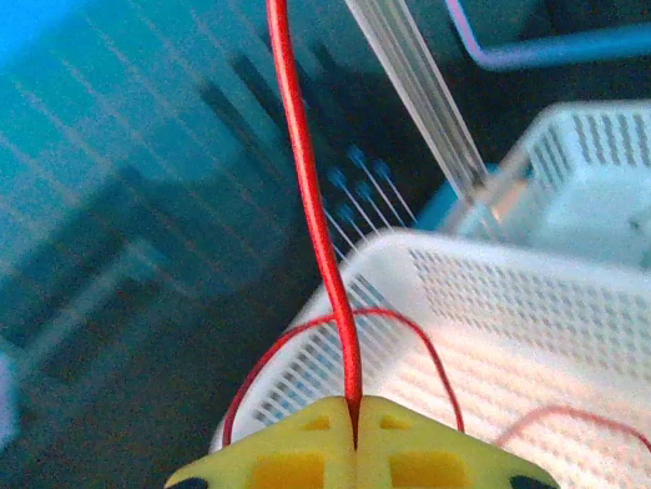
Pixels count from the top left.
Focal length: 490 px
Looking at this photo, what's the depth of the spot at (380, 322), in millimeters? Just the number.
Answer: 488
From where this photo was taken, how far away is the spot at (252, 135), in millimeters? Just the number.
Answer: 494
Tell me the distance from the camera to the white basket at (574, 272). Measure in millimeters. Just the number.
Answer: 327
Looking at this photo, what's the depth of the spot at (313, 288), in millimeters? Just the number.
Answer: 574
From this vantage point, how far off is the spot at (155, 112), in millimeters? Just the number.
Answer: 438
